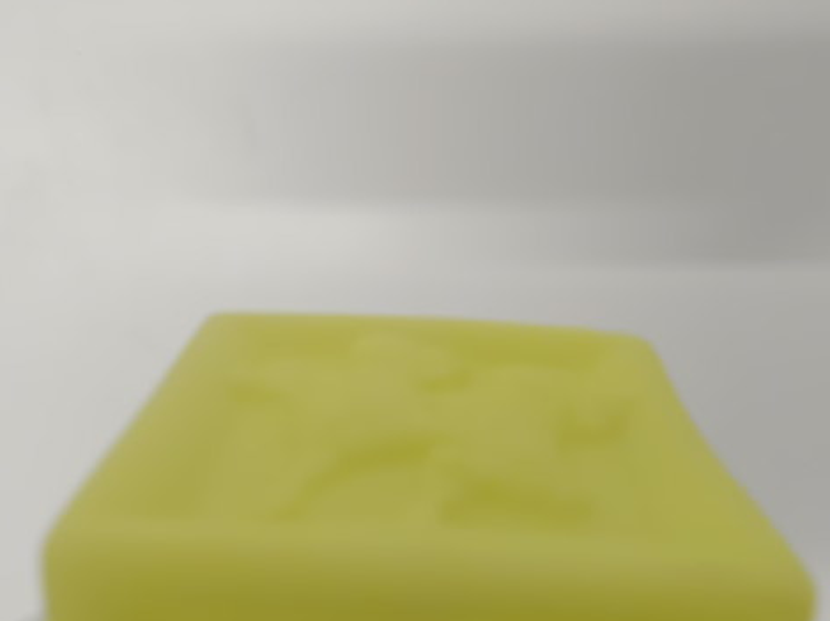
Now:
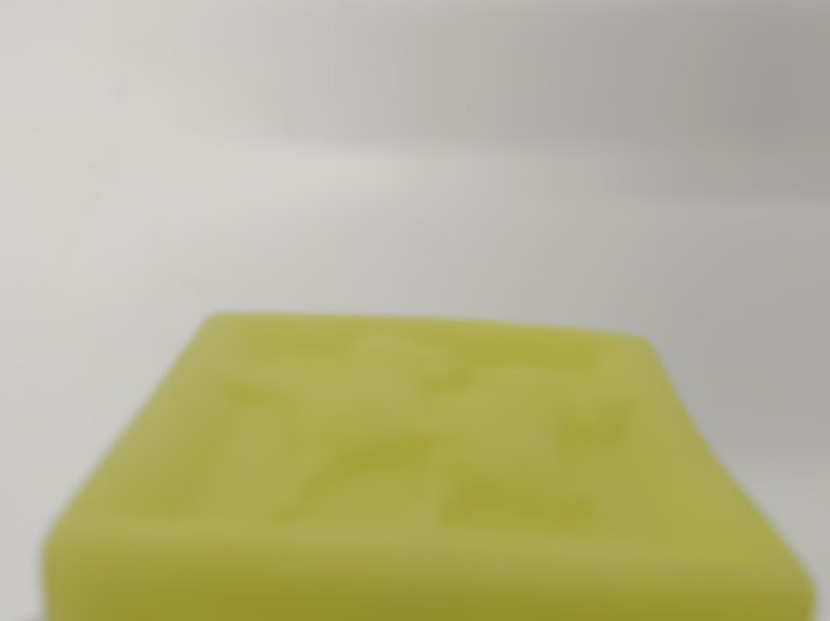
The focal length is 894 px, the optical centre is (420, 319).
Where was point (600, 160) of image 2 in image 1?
[642, 185]
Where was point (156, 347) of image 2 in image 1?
[95, 414]
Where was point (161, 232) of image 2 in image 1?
[99, 275]
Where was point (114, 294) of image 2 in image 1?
[41, 350]
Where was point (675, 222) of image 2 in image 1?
[734, 261]
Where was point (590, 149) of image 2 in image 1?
[629, 172]
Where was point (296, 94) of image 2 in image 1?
[263, 105]
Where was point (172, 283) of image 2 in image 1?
[113, 337]
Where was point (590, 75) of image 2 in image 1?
[630, 80]
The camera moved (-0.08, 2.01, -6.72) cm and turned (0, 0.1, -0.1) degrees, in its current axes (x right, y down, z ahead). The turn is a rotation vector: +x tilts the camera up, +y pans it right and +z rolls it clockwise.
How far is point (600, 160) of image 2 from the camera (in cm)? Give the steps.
Match in image 1: (642, 185)
Lens distortion: small
Without the rotation = (642, 185) rotated by (0, -0.1, 0.1) degrees = (641, 185)
Parallax in x = 641 - 600 = 41 px
Pixels from centre = 641 - 420 = 221 px
Depth = (focal length · move right - pixels from centre · move ahead) / parallax = (894 · (-0.08) - 221 · (-6.72)) / 41 = (-71.52 - (-1485.12)) / 41 = 1413.6 / 41 = 34.5 cm
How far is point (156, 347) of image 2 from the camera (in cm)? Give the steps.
Match in image 1: (95, 414)
Lens distortion: small
Without the rotation = (95, 414) rotated by (0, -0.1, 0.1) degrees = (93, 413)
Parallax in y = 413 - 347 = 66 px
Pixels from centre = 413 - 319 = 94 px
Depth = (focal length · move down - pixels from centre · move ahead) / parallax = (894 · 2.01 - 94 · (-6.72)) / 66 = (1796.94 - (-631.68)) / 66 = 2428.62 / 66 = 36.8 cm
